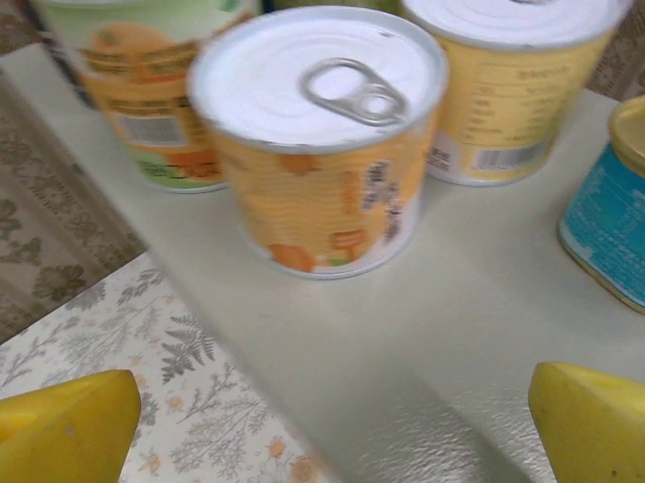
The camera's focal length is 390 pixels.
(1) distance from the spot at pixel (x=204, y=335) to the yellow can near (x=317, y=151)? Give it in metres.
Solution: roughly 0.46 m
(2) dist the spot at pixel (x=89, y=218) to the spot at pixel (x=122, y=305)? Give it in metres.
Solution: roughly 0.13 m
(3) How far is it from the spot at pixel (x=132, y=273) over to the spot at pixel (x=611, y=270)? Give it in metres.
Solution: roughly 0.59 m
